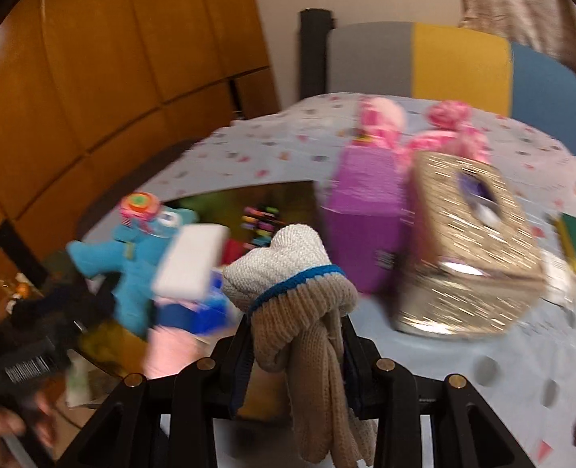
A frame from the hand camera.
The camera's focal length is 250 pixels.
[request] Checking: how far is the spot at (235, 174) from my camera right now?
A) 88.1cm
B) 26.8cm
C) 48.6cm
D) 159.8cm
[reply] C
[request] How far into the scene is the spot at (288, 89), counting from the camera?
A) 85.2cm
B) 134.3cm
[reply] B
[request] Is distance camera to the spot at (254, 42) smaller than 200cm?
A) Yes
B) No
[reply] A
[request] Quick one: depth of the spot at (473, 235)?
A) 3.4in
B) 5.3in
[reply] B
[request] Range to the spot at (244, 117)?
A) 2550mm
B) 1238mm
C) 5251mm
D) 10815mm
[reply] B
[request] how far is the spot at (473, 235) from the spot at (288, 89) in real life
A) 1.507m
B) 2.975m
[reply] A
